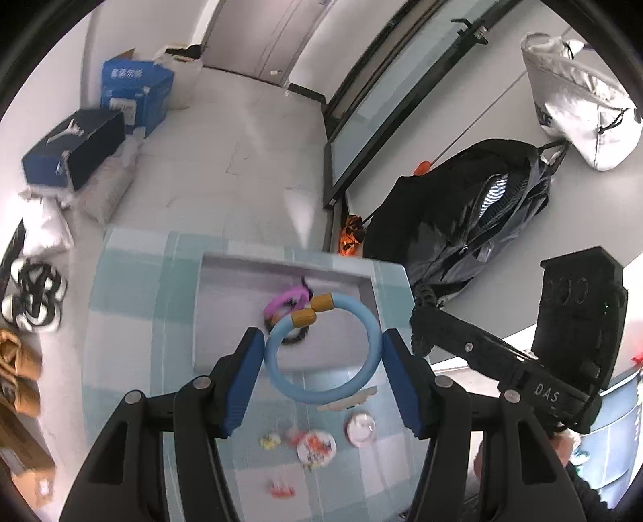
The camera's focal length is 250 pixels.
Question: Say the depth of the open grey box at column 237, row 321. [centimeters]
Answer: 23.7

Question: Which has the lower depth value, the teal checked table at column 128, row 321 or the black backpack at column 461, row 224?
Answer: teal checked table

Question: how far is the open grey box at column 237, row 321 from the black backpack at column 461, row 224 in real life
[centimeters]
Answer: 31.8

Question: From the camera's viewpoint, is the surface at column 509, row 298 closer in than the surface at column 468, row 199?
Answer: No

Question: whats closer to the camera the surface at column 237, row 391 or the surface at column 287, row 423
Answer: surface at column 237, row 391

Question: Estimate depth: the surface at column 387, row 325. [centimeters]
Answer: 33.4

Question: The surface at column 468, row 199 to the teal checked table at column 128, row 321, how far in centimeters?
Answer: 42.7

